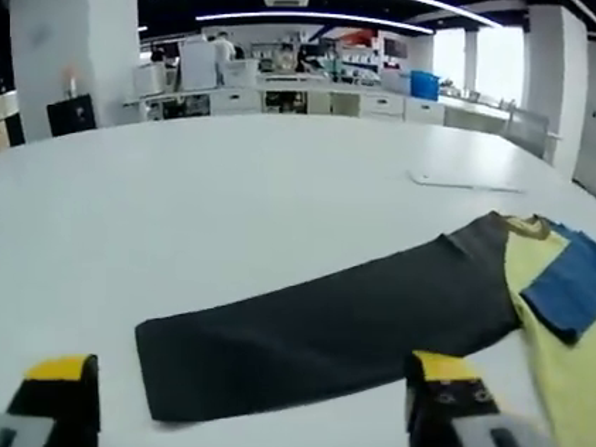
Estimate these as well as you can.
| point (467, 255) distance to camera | 29 centimetres |
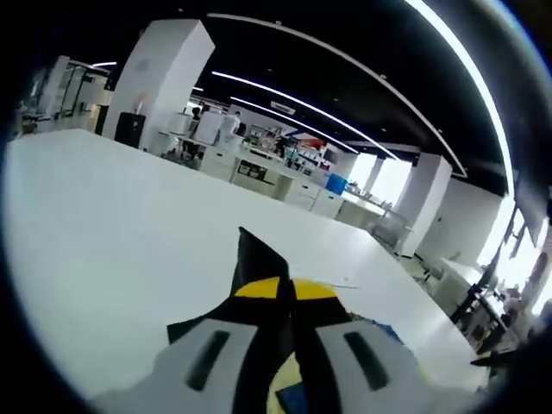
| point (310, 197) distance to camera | 248 centimetres |
